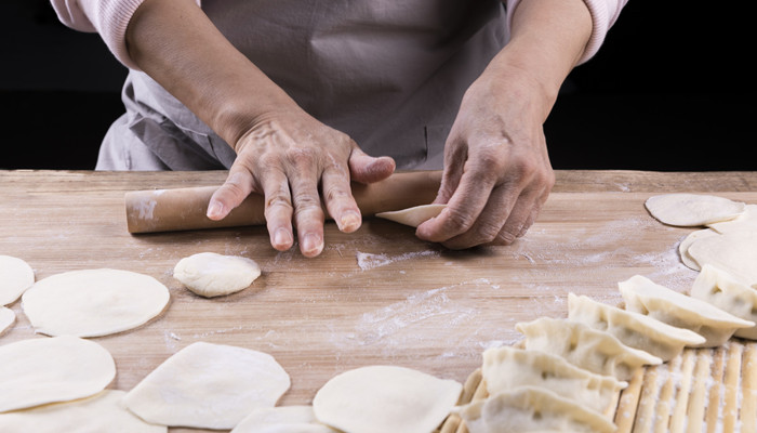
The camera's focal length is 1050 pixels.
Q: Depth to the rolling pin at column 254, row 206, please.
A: The camera sees the rolling pin at column 254, row 206 at a depth of 751mm.
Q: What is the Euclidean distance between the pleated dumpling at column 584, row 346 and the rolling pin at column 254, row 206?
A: As the crow flies, the pleated dumpling at column 584, row 346 to the rolling pin at column 254, row 206 is 272mm.
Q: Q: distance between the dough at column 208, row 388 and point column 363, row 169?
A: distance from the dough at column 208, row 388 to point column 363, row 169 is roughly 221mm
